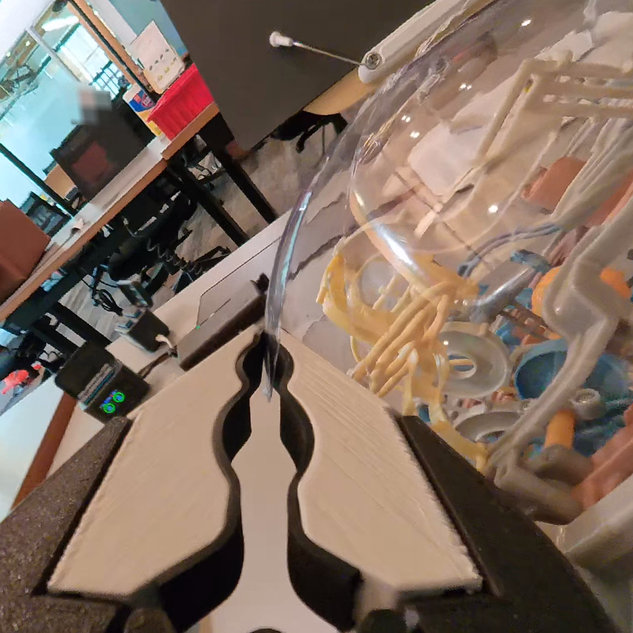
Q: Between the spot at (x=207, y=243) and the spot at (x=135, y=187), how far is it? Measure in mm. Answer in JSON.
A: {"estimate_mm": 1607}
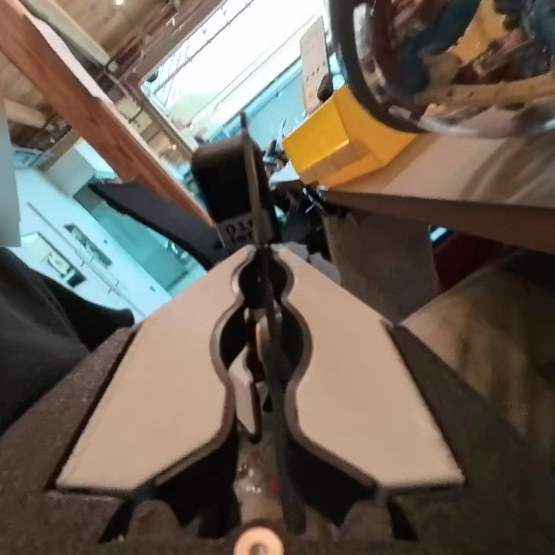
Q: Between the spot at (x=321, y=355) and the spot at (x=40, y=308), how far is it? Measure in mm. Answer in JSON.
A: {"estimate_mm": 323}
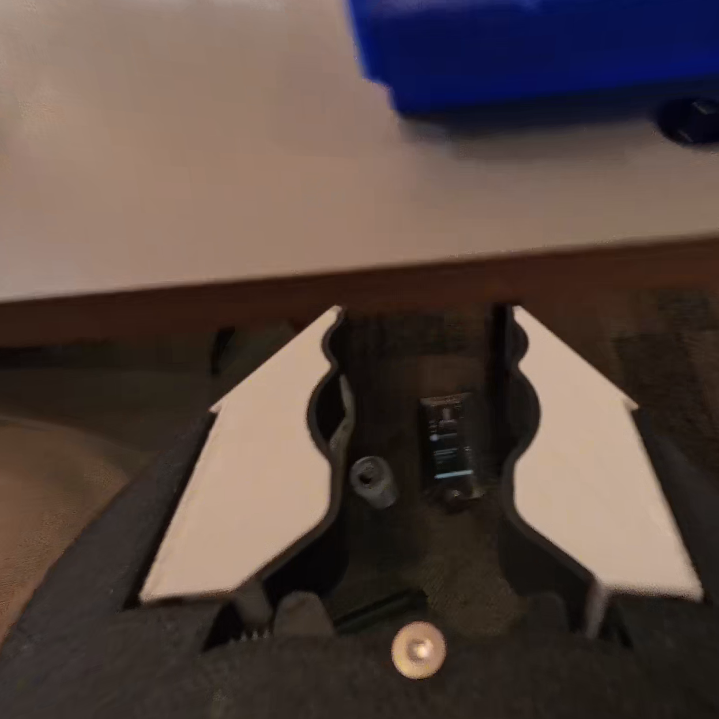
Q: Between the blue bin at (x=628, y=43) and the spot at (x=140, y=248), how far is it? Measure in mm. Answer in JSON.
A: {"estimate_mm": 210}
